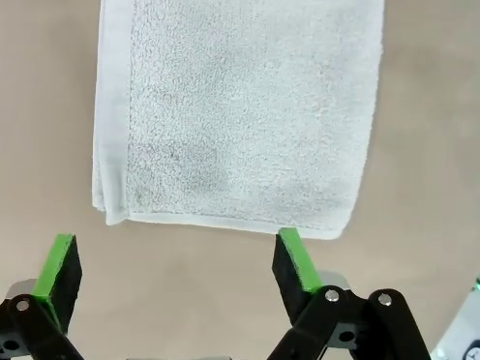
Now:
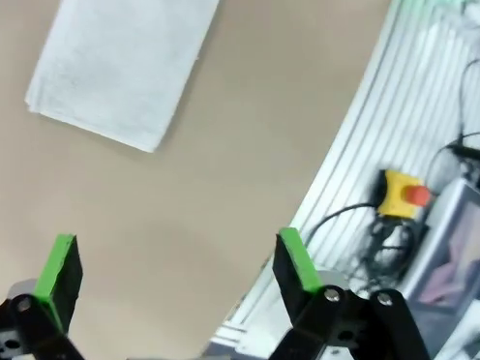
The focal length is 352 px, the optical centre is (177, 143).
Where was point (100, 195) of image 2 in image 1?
[257, 306]
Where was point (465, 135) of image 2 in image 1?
out of view
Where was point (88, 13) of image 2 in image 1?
[158, 13]
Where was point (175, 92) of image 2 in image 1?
[355, 120]
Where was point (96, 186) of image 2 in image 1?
[249, 296]
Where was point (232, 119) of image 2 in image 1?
[436, 137]
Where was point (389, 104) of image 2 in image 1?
out of view
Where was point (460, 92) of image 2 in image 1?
out of view
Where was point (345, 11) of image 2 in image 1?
out of view
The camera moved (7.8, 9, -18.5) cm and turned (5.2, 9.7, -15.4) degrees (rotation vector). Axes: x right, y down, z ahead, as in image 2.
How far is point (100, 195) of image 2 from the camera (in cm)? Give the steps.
In image 1: (257, 306)
Lens distortion: too large to triangulate
Estimated depth ≈ 42.4 cm
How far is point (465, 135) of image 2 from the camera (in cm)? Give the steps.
In image 1: out of view, so can't triangulate
Estimated depth ≈ 60.9 cm
